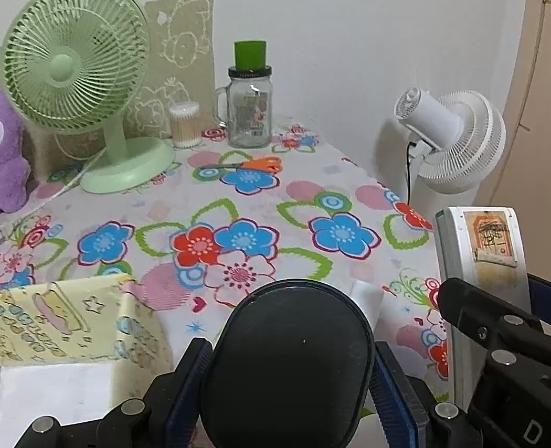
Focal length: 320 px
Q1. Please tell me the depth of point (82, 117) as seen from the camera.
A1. ~0.354 meters

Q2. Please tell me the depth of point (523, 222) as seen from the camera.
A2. ~0.984 meters

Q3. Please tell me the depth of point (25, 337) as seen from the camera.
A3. ~0.187 meters

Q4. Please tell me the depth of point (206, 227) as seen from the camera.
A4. ~0.380 meters

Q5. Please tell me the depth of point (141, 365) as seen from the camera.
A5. ~0.157 meters

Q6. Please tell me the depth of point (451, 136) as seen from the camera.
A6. ~0.673 meters

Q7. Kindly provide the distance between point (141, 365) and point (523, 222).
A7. ~1.327 meters

